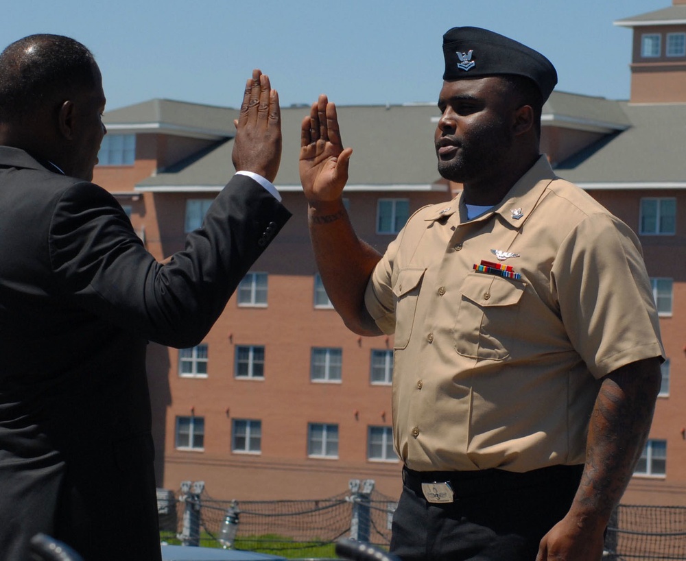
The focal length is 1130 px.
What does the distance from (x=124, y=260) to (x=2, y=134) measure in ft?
1.79

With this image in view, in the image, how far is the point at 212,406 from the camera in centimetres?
4447

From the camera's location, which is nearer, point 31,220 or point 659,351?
point 31,220

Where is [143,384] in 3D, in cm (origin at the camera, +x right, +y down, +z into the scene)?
(-47, 24, 264)

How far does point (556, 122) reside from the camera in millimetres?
41625

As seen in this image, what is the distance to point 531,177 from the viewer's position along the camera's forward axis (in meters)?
3.42

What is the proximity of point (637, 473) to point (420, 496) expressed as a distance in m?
37.1

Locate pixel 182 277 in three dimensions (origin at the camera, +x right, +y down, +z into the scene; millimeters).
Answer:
(-328, -6, 2312)

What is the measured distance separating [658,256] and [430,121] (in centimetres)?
1259

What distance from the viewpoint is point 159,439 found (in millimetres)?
45250

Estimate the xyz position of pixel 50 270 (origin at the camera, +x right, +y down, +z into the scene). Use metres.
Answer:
(-0.62, -0.02, 2.40)

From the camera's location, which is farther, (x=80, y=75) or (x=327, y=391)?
(x=327, y=391)

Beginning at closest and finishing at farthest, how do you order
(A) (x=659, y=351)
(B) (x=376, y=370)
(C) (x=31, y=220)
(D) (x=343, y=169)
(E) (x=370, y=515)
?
(C) (x=31, y=220) → (A) (x=659, y=351) → (D) (x=343, y=169) → (E) (x=370, y=515) → (B) (x=376, y=370)

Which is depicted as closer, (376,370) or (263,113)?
(263,113)

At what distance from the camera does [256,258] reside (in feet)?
8.25

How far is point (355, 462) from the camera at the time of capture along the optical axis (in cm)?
4209

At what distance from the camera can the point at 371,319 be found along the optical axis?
12.8 feet

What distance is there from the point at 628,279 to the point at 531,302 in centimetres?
28

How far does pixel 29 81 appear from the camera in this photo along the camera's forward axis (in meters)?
2.56

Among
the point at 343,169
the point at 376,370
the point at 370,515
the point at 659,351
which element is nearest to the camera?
the point at 659,351

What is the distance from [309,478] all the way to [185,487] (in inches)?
222

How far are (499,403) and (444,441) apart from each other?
0.63 feet

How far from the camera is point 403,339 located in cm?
343
